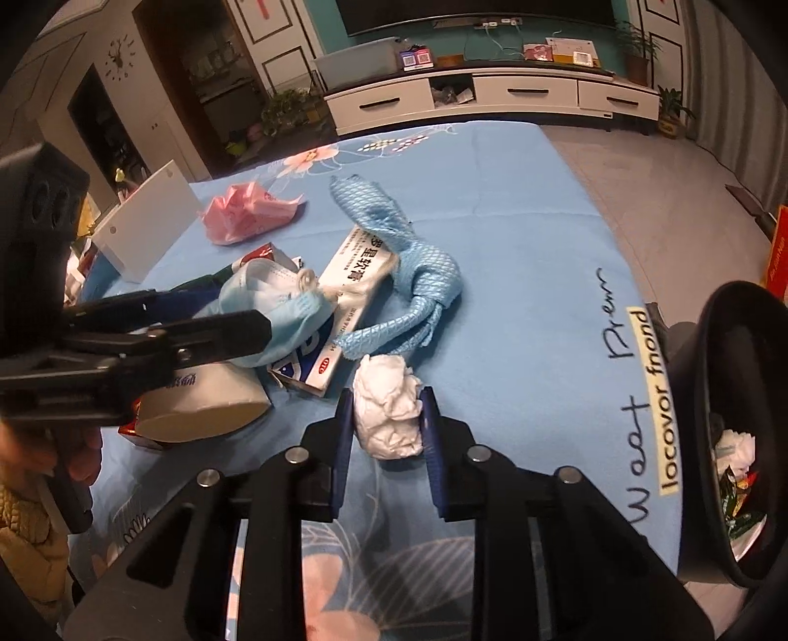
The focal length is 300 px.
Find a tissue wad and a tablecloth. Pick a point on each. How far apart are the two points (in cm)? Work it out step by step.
Tissue wad: pixel (388, 408), depth: about 10.2 cm
Tablecloth: pixel (517, 246), depth: about 19.4 cm
Difference in the image plane: about 12.1 cm
Depth difference = 19.4 - 10.2 = 9.2 cm
Distance = sqrt(difference in the image plane^2 + depth difference^2) = sqrt(12.1^2 + 9.2^2) = 15.2 cm
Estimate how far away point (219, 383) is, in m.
0.149
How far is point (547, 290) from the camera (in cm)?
16.5
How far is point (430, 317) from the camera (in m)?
0.157
